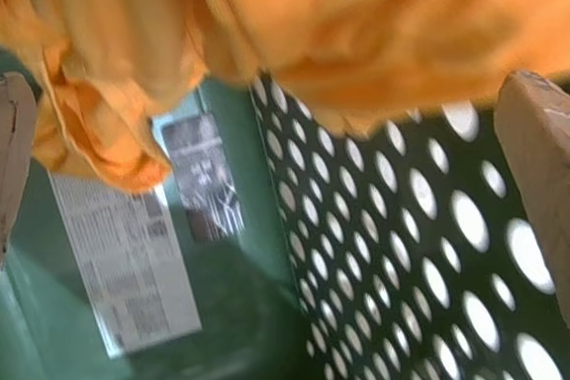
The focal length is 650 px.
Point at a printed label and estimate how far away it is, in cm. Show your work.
Location: (121, 233)
Edges: (78, 268), (175, 236)
Span in the image = sqrt((175 - 78)^2 + (268 - 236)^2) = 102 px
Real span ≈ 7.7 cm
Distance = focal length * real span / span in the image = 650 * 7.7 / 102 = 49.1 cm
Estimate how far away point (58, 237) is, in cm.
47.9
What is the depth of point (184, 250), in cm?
50.3
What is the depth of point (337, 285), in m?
0.409
